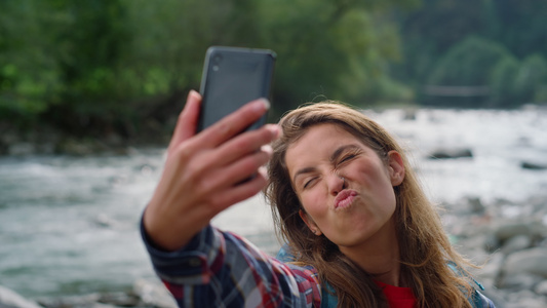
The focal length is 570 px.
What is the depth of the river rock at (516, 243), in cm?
677.3
